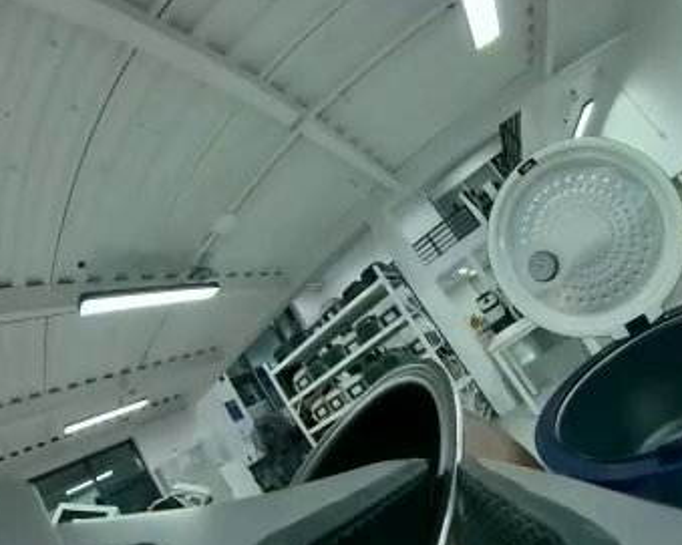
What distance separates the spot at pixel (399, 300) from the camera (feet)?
9.2

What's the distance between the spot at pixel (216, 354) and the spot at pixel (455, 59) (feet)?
16.7

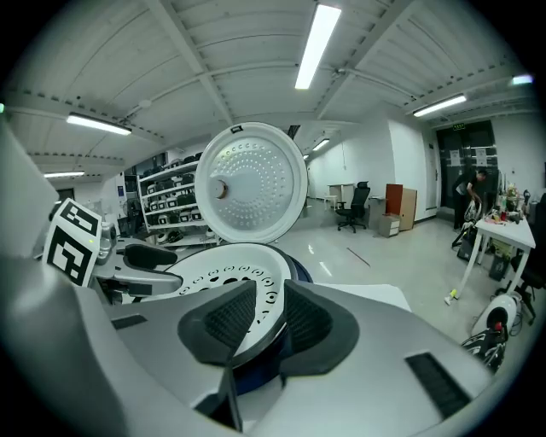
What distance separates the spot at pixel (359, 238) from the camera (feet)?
7.1

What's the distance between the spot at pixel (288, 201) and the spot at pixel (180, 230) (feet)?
11.7

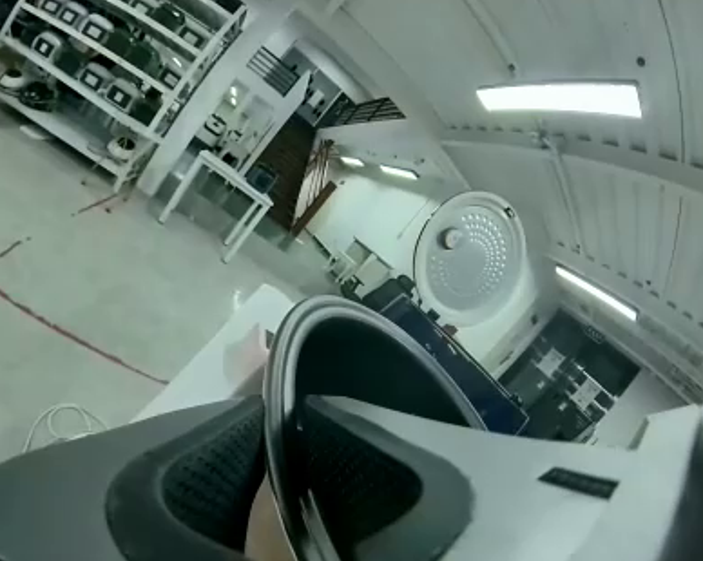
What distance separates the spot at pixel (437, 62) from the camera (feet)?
7.4

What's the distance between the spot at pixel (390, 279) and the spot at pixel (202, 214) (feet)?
8.3

